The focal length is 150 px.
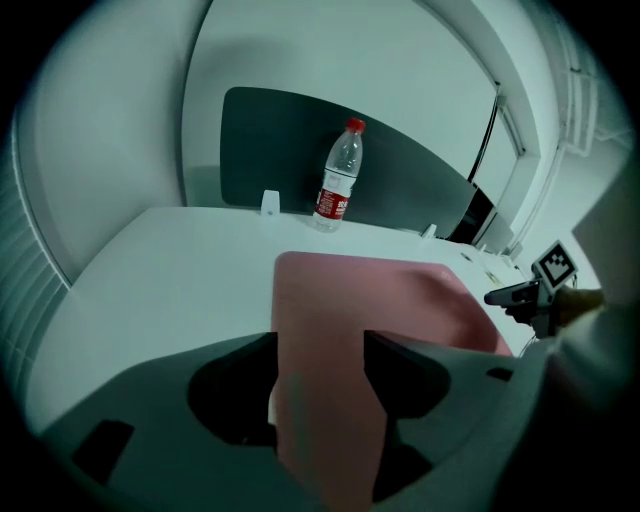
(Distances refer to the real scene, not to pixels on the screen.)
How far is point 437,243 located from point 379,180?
1.183ft

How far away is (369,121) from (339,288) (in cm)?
33.2

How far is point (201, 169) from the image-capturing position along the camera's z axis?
357 mm

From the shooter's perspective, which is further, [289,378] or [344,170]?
[344,170]

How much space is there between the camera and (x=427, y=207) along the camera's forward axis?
40.7cm

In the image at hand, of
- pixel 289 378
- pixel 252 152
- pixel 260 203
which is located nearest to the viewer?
pixel 289 378

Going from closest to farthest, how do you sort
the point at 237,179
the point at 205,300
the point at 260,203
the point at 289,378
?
the point at 289,378 < the point at 205,300 < the point at 237,179 < the point at 260,203

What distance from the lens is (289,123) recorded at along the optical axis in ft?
0.724

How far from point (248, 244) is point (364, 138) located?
31.4cm

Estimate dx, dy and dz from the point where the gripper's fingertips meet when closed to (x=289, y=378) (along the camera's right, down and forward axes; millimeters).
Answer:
(-36, 60, 7)

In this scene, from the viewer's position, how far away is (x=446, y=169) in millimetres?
326

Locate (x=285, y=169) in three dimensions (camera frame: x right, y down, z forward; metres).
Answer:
(-0.068, -0.178, 0.277)

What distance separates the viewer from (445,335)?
0.583ft

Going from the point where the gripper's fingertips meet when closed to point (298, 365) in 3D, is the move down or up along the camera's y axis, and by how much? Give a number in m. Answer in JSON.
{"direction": "down", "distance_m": 0.053}

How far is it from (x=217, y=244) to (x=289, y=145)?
0.226 metres

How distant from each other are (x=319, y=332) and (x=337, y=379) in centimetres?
5.3

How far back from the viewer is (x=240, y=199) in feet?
0.970

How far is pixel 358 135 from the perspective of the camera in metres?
0.221

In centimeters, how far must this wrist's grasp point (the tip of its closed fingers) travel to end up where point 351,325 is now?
7.6

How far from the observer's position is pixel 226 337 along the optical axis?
0.431 ft

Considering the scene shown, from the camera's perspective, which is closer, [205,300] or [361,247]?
[205,300]

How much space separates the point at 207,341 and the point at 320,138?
0.363 meters

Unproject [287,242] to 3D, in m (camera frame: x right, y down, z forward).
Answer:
(-0.058, -0.026, 0.272)

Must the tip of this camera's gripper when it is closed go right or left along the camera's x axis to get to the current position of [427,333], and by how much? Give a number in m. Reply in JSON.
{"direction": "right", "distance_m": 0.150}

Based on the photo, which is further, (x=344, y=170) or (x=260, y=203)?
(x=260, y=203)

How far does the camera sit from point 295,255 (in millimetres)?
245

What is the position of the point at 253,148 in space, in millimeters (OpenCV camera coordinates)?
(-125, -206, 237)
